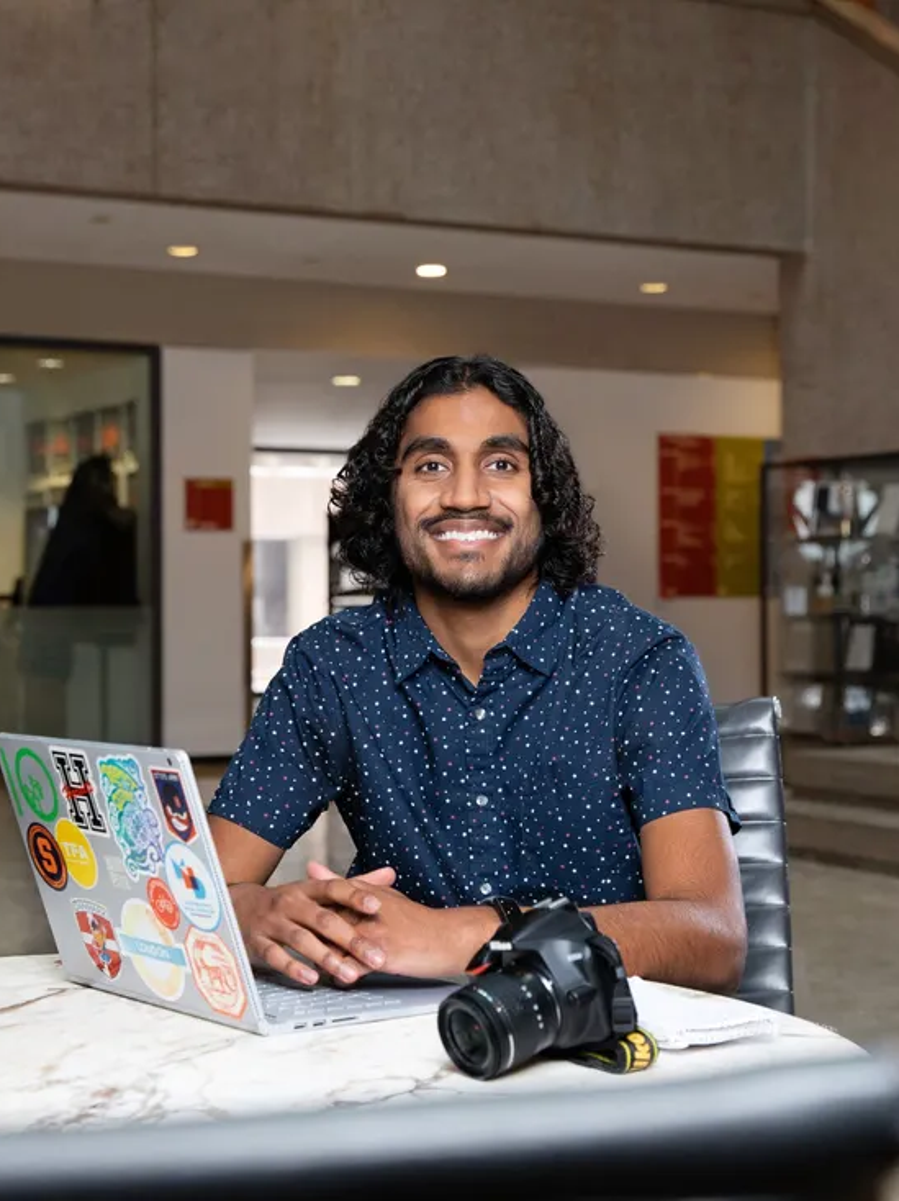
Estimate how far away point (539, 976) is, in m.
1.276
